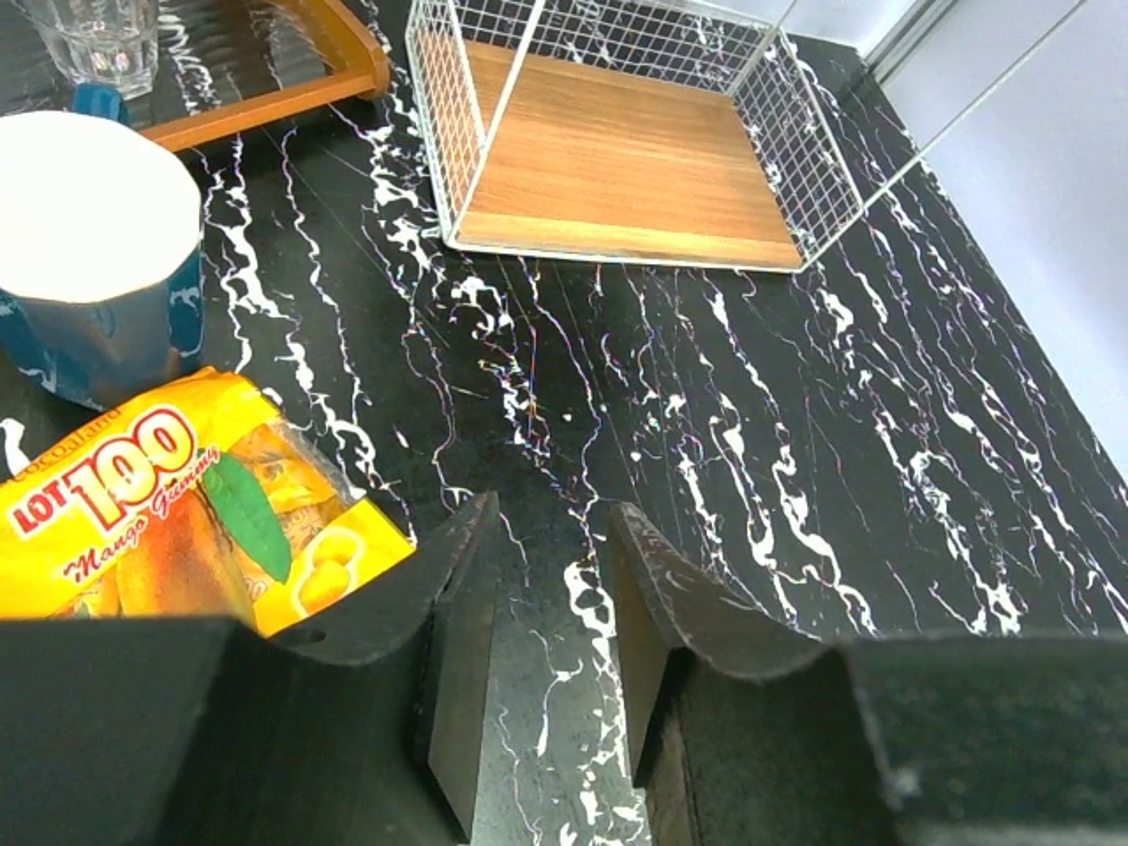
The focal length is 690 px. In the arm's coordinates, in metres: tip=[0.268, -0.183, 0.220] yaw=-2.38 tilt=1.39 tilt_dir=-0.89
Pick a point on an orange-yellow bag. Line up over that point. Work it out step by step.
Orange-yellow bag: pixel (185, 503)
Where the gripper would land: (388, 671)
Gap right in the image ≈ -0.094 m
Gap up in the image ≈ 0.045 m
Image right, in the arm's axes = (cos(yaw), sin(yaw)) = (cos(-2.38), sin(-2.38)) = (-0.724, -0.690)
Image up, in the arm's axes = (-sin(yaw), cos(yaw)) = (0.690, -0.724)
Move = gap right * image right + gap up * image up = -0.094 * (-0.724, -0.690) + 0.045 * (0.690, -0.724) = (0.099, 0.032) m
Goal = tip + move = (0.268, -0.183) + (0.099, 0.032) = (0.367, -0.151) m
Distance to move = sqrt(0.099^2 + 0.032^2) = 0.104 m
Lined up to begin with (within 0.02 m)? 0.104 >= 0.02, so no
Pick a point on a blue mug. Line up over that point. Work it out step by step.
Blue mug: pixel (99, 207)
Where the gripper would land: (388, 671)
Gap right in the image ≈ -0.140 m
Gap up in the image ≈ 0.130 m
Image right, in the arm's axes = (cos(yaw), sin(yaw)) = (cos(-2.38), sin(-2.38)) = (-0.724, -0.690)
Image up, in the arm's axes = (-sin(yaw), cos(yaw)) = (0.690, -0.724)
Move = gap right * image right + gap up * image up = -0.140 * (-0.724, -0.690) + 0.130 * (0.690, -0.724) = (0.191, 0.002) m
Goal = tip + move = (0.268, -0.183) + (0.191, 0.002) = (0.459, -0.181) m
Distance to move = sqrt(0.191^2 + 0.002^2) = 0.191 m
Lined up to begin with (within 0.02 m)? 0.191 >= 0.02, so no
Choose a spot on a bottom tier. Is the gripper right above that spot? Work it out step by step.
Bottom tier: pixel (608, 163)
Where the gripper would land: (388, 671)
Gap right in the image ≈ 0.111 m
Gap up in the image ≈ 0.371 m
Image right, in the arm's axes = (cos(yaw), sin(yaw)) = (cos(-2.38), sin(-2.38)) = (-0.724, -0.690)
Image up, in the arm's axes = (-sin(yaw), cos(yaw)) = (0.690, -0.724)
Move = gap right * image right + gap up * image up = 0.111 * (-0.724, -0.690) + 0.371 * (0.690, -0.724) = (0.176, -0.345) m
Goal = tip + move = (0.268, -0.183) + (0.176, -0.345) = (0.444, -0.528) m
Distance to move = sqrt(0.176^2 + (-0.345)^2) = 0.387 m
Lined up (within 0.02 m)? 0.387 >= 0.02, so no
